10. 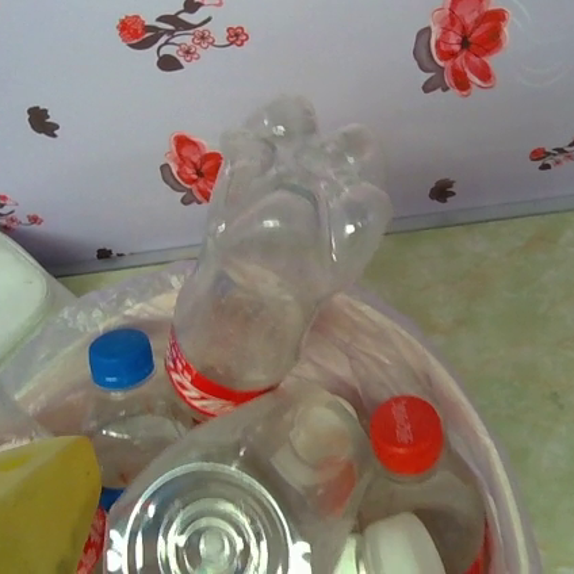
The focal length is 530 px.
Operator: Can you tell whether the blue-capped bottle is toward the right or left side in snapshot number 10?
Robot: left
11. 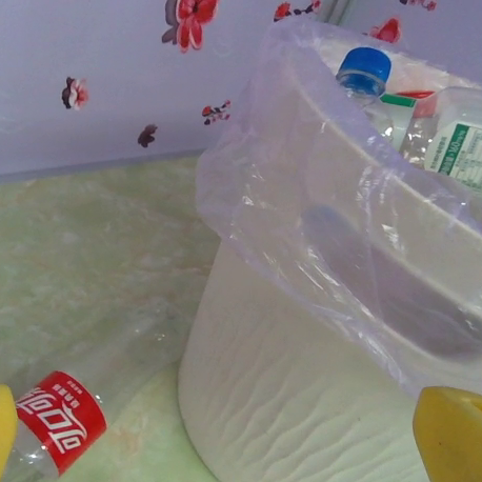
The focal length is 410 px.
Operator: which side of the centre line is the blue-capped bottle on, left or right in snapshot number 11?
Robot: right
